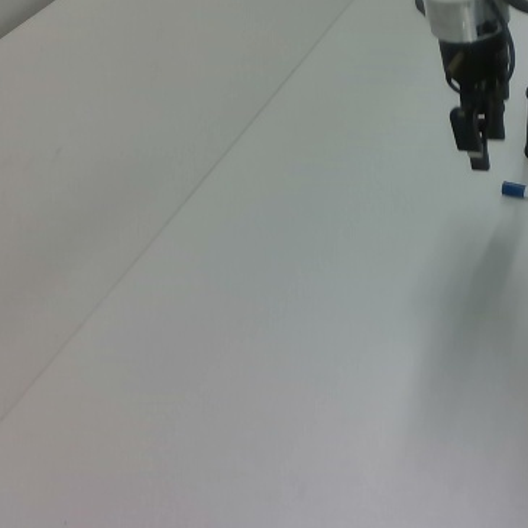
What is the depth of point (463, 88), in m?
0.977
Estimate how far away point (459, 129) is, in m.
0.978
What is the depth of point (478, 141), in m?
0.986
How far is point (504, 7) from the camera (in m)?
0.928
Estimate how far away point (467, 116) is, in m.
0.963
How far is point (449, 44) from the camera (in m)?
0.960
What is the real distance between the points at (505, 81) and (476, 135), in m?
0.115
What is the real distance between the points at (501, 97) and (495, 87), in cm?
2.2
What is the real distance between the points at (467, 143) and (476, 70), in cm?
8.8
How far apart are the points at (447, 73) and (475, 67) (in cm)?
3.9
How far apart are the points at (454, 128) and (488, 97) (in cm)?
5.4
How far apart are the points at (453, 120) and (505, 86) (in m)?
0.125
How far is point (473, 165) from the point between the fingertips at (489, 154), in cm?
4.6
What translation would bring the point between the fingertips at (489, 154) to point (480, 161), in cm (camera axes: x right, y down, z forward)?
-1.7, 1.0, -4.4
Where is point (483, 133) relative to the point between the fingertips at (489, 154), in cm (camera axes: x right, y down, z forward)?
-1.7, -2.1, -6.4
